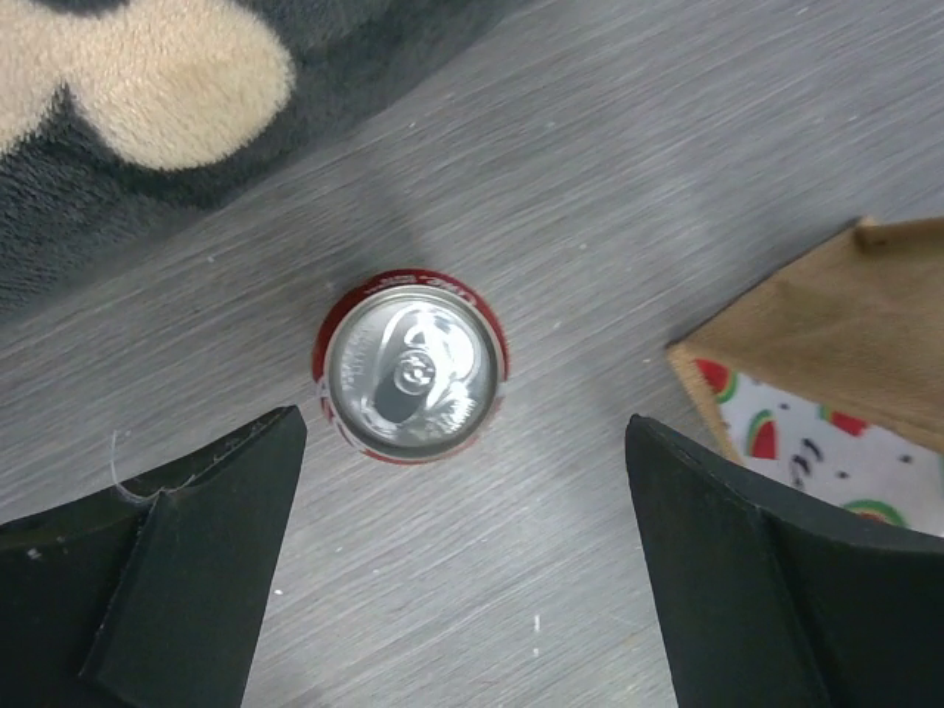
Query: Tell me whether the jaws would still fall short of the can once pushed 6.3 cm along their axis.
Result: No
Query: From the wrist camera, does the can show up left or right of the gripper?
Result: Left
